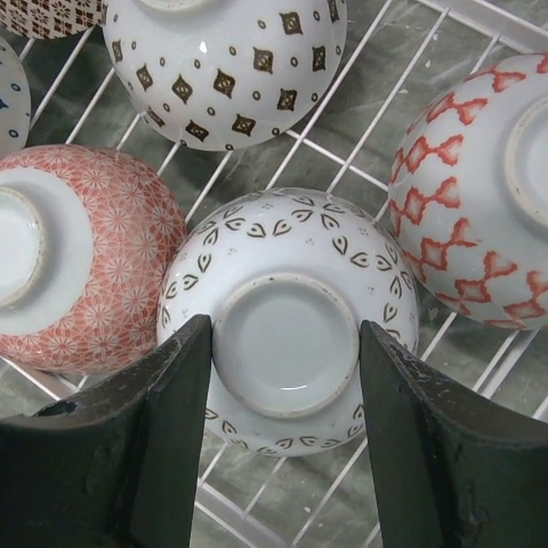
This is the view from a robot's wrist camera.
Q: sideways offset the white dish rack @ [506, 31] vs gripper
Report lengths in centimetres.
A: Right by 11 centimetres
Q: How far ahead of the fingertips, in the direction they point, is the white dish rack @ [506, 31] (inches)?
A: 7 inches
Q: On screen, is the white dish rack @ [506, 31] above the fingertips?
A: Yes
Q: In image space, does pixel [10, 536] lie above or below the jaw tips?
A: Below
